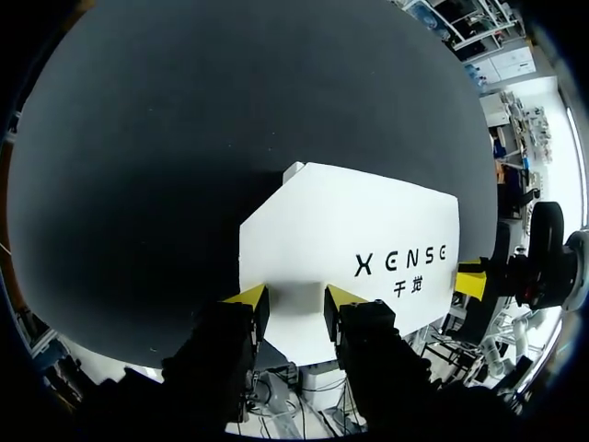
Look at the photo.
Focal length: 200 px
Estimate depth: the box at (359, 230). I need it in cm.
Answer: 12.6
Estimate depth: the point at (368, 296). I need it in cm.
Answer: 12.8
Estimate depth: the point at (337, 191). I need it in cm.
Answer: 11.8
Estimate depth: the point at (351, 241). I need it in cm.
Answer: 12.3
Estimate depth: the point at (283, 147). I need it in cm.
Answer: 14.7
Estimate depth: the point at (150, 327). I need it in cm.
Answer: 11.4
